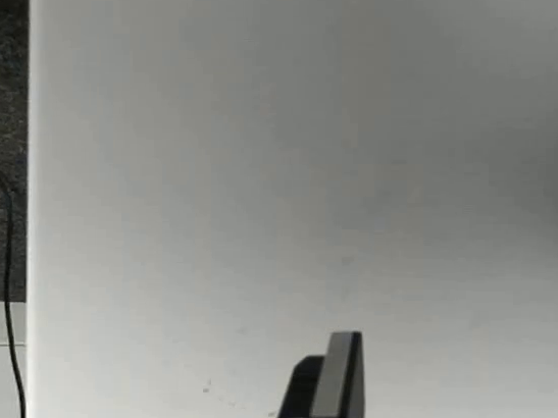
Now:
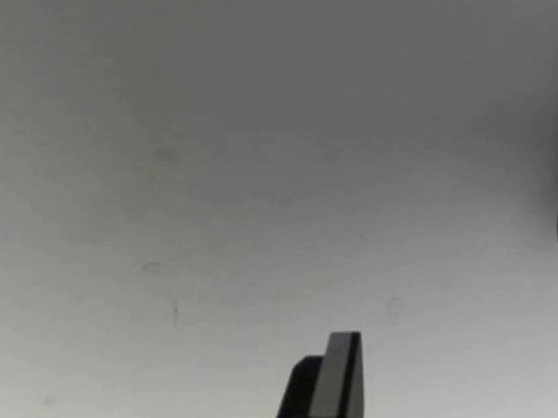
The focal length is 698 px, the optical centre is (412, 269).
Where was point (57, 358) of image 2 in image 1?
[262, 306]
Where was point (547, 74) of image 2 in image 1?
out of view
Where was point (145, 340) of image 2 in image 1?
[320, 306]
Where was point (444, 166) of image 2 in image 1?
[547, 236]
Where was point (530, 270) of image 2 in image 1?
out of view
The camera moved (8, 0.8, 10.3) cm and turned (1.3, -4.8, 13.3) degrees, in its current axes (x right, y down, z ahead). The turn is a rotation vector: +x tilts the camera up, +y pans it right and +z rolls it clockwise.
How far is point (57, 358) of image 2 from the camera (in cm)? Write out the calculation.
In image 1: (262, 306)
Lens distortion: small
Corrected for the turn = (262, 306) rotated by (-1.3, 4.8, -13.3) degrees = (336, 348)
Disparity in x = 336 - 57 = 279 px
Pixels from centre = 336 - 412 = -76 px
Depth = (focal length * move right - pixels from centre * move ahead) / disparity = (698 * 8 - (-76) * 10.3) / 279 = (5584 - (-782.8)) / 279 = 6366.8 / 279 = 22.8 cm
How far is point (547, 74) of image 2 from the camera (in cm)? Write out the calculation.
In image 1: out of view, so can't triangulate
Estimated depth ≈ 23.0 cm
